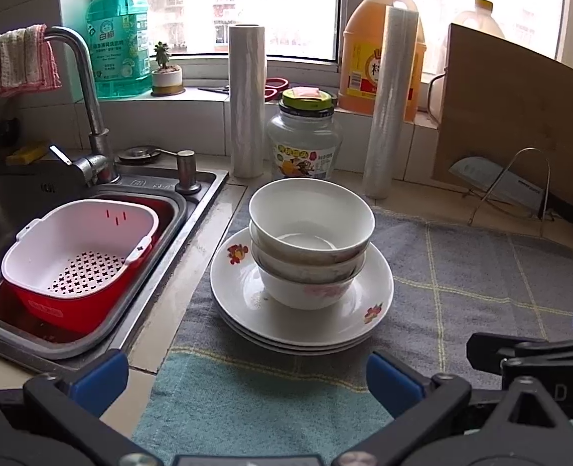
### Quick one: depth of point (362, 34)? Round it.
Maybe 21 inches.

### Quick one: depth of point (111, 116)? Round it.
Maybe 26 inches.

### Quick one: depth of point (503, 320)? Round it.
Maybe 15 inches.

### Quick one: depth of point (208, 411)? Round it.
Maybe 11 inches.

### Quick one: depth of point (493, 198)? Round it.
Maybe 22 inches.

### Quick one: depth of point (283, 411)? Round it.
Maybe 11 inches.

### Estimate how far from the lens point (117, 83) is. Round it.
Approximately 26 inches.

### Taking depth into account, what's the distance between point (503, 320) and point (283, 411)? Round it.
That's roughly 11 inches.

